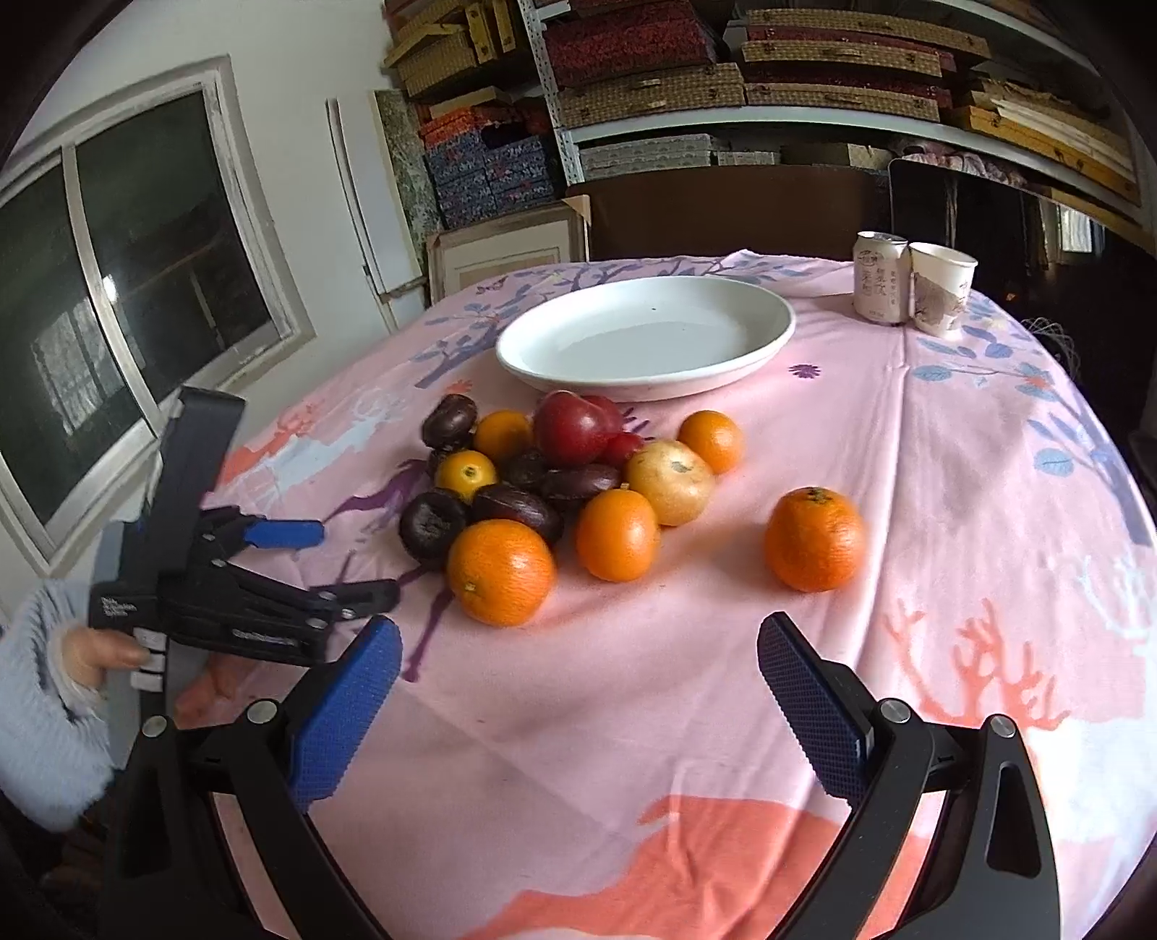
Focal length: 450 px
Prompt: Flicking between left and right images of a stereo camera here, which would appear to jump less: the paper cup at pixel 933,314 or the round orange at pixel 500,566?
Response: The paper cup

Prompt: Which way, left or right, should the drink can at pixel 881,256 be pushed, as seen from the camera, to bring it to the middle of the picture?
Response: Left

Prompt: For an observer way out past the round orange at pixel 500,566 and the drink can at pixel 881,256, facing the camera, which would be the foreground object, the drink can at pixel 881,256 or the round orange at pixel 500,566?
Response: The drink can

Prompt: If a person described the round orange at pixel 500,566 as being to the left of the drink can at pixel 881,256 here, did they get it right?
Response: Yes

Prompt: If you walked around to the far side and faced the camera, would the paper cup at pixel 933,314 be on your left or right relative to the round orange at pixel 500,566?
Response: Left

